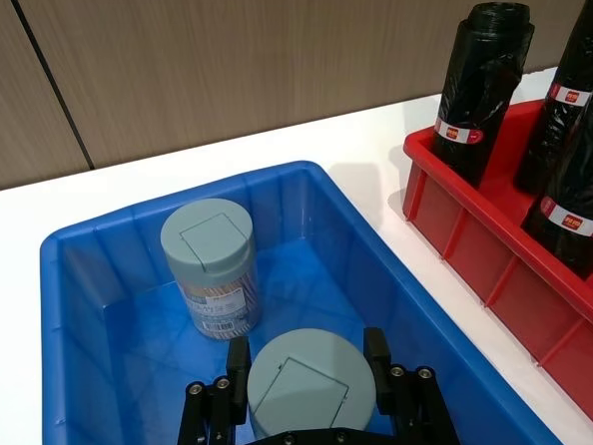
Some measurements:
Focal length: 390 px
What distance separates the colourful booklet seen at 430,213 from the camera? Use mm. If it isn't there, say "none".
none
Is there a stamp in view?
No.
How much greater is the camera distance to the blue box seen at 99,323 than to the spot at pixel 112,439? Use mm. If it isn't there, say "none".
54 millimeters.
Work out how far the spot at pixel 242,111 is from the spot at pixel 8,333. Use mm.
278 millimeters.
